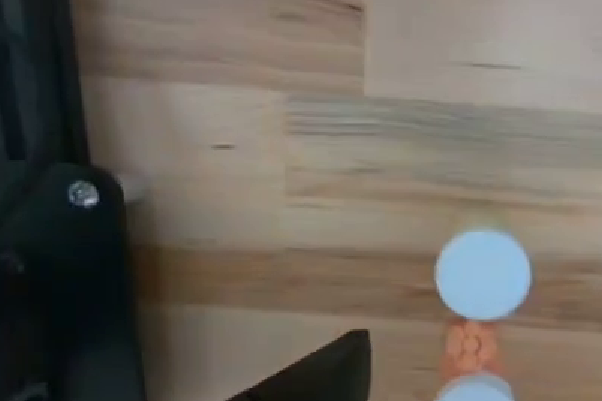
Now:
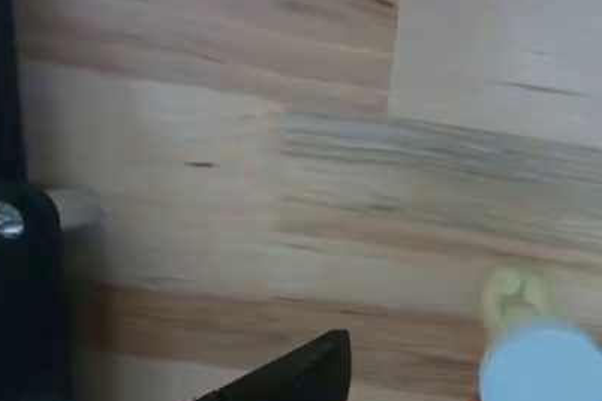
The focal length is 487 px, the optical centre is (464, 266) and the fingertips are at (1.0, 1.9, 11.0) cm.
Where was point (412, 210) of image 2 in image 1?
[392, 170]
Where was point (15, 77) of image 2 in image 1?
[79, 88]
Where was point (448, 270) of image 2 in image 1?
[425, 216]
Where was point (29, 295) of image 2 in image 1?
[104, 252]
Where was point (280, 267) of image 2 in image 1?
[290, 223]
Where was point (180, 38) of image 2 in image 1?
[201, 48]
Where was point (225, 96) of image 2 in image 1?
[239, 91]
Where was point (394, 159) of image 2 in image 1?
[374, 130]
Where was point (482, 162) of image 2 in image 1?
[445, 127]
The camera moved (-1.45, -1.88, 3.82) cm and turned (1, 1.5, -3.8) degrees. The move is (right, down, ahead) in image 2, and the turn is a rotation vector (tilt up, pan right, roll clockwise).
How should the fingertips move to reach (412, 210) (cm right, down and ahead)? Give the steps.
In image 1: (392, 170)
Lens distortion: small
With the camera's turn undone = (392, 170) rotated by (-1, -1.5, 3.8) degrees = (385, 173)
Disparity in y = 173 - 210 = -37 px
Pixels from centre = 173 - 266 = -93 px
Depth = (focal length * move down - pixels from centre * move ahead) / disparity = (487 * (-1.88) - (-93) * 3.82) / (-37) = (-915.56 - (-355.26)) / (-37) = -560.3 / (-37) = 15.1 cm
Right of the camera = (x - centre x) * depth / focal length = (412 - 464) * 15.1 / 487 = -1.6 cm
Down from the camera = (y - centre y) * depth / focal length = (210 - 266) * 15.1 / 487 = -1.7 cm
From the fingertips = (right, down, depth) - fingertips = (-1.6, -1.7, 15.1) - (1.0, 1.9, 11.0) = (-2.6, -3.6, 4.1) cm
Between the fingers? no
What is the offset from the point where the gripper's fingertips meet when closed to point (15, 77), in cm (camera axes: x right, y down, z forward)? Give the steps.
In image 1: (79, 88)
Lens distortion: small
With the camera's turn undone = (79, 88) rotated by (-1, -1.5, 3.8) degrees = (73, 68)
Disparity in x = 73 - 15 = 58 px
Pixels from centre = 73 - 464 = -391 px
Depth = (focal length * move right - pixels from centre * move ahead) / disparity = (487 * (-1.45) - (-391) * 3.82) / 58 = (-706.15 - (-1493.62)) / 58 = 787.47 / 58 = 13.6 cm
Right of the camera ≈ -12.7 cm
Down from the camera ≈ -5.3 cm
From the fingertips = (right, down, depth) - fingertips = (-12.7, -5.3, 13.6) - (1.0, 1.9, 11.0) = (-13.7, -7.2, 2.6) cm
Between the fingers? no
